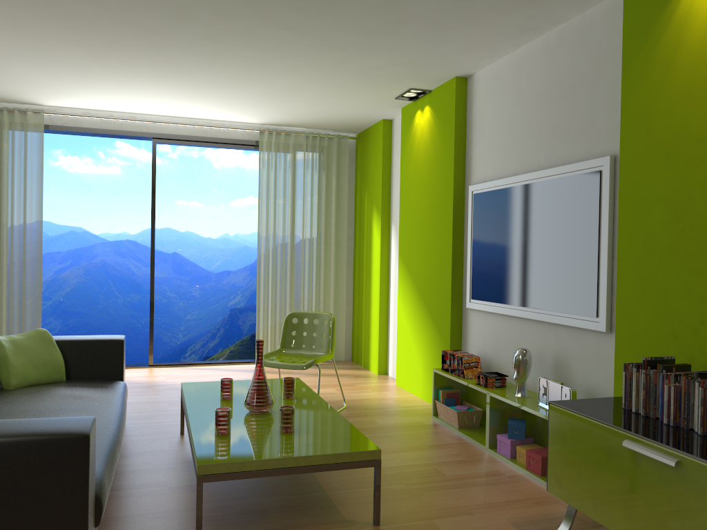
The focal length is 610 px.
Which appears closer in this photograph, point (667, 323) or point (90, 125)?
point (667, 323)

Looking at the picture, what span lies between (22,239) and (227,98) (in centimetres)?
249

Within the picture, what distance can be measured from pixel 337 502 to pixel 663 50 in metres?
2.63

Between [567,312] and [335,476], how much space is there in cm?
162

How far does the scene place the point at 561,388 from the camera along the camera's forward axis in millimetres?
3330

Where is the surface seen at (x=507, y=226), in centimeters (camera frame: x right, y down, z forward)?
(104, -26, 416)

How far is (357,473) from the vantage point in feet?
11.3

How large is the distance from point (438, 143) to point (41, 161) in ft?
12.7

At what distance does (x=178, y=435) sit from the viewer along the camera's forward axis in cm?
408

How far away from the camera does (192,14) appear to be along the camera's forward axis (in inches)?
143

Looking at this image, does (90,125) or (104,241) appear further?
(104,241)

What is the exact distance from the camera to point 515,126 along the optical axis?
163 inches

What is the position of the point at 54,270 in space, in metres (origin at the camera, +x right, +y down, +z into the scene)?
(-5.66, 0.10, 11.60)

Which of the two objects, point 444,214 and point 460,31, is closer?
point 460,31

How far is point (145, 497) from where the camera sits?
3.04 meters

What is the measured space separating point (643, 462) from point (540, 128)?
229cm

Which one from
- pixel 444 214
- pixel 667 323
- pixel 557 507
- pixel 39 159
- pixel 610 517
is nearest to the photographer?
pixel 610 517

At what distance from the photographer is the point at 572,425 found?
8.51ft

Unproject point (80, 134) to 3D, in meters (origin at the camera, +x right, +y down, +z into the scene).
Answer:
(-2.84, -1.35, 6.37)

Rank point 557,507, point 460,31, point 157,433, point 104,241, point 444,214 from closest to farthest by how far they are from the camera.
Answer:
1. point 557,507
2. point 460,31
3. point 157,433
4. point 444,214
5. point 104,241

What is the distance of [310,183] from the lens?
22.4ft

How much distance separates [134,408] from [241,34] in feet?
9.52

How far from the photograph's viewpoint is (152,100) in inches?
224
